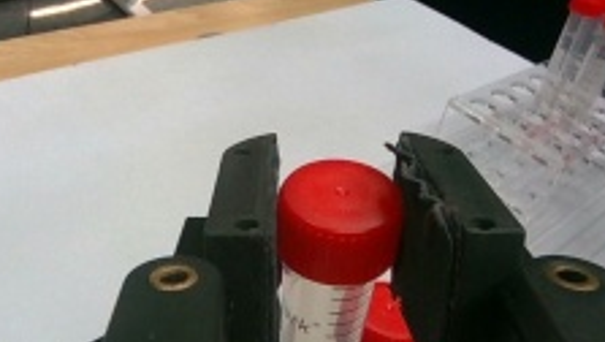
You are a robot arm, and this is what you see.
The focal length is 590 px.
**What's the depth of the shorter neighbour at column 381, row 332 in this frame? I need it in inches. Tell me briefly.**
The depth is 5.6 in.

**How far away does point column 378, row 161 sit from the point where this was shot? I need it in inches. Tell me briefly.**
16.8 in from the camera.

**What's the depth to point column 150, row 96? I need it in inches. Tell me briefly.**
Roughly 17.4 in.

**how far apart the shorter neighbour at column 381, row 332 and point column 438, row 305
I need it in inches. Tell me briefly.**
About 2.6 in.

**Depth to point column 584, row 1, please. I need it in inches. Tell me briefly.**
Around 15.4 in.

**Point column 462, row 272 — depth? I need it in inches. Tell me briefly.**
Somewhere near 3.0 in.

